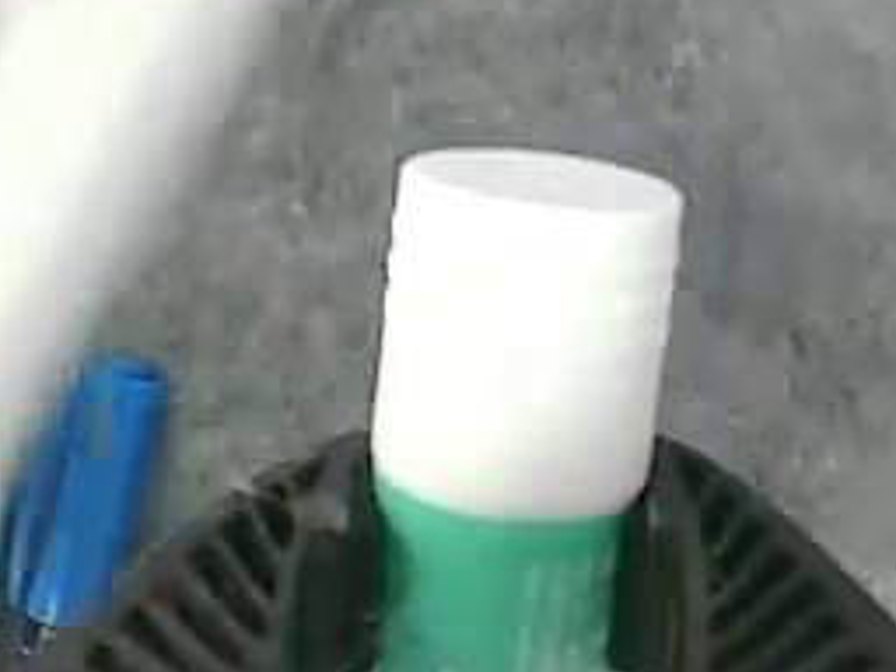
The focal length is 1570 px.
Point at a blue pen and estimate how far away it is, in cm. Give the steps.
Location: (75, 533)
Endpoints: (24, 491), (135, 534)
Size in pixels = √((135 - 24)² + (534 - 491)²) = 119 px
Actual size ≈ 2.0 cm
Distance = focal length · actual size / size in pixels = 1570 · 2.0 / 119 = 26.4 cm
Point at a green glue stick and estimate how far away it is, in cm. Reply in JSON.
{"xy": [470, 628], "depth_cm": 12.2}
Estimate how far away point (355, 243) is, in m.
0.248
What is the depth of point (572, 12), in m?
0.248
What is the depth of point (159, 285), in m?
0.249
